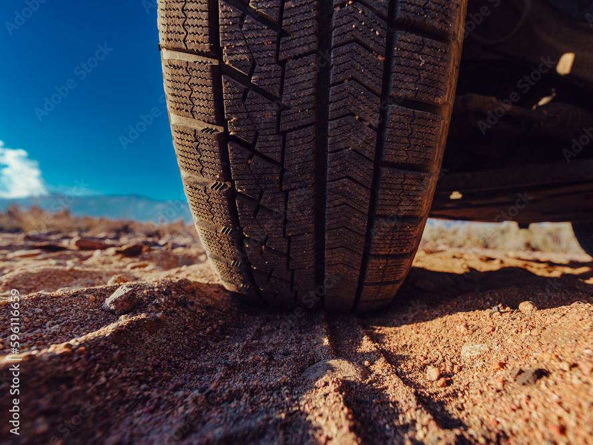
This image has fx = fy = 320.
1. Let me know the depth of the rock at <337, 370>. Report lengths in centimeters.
21.0 centimeters
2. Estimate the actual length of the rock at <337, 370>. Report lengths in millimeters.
43 millimeters
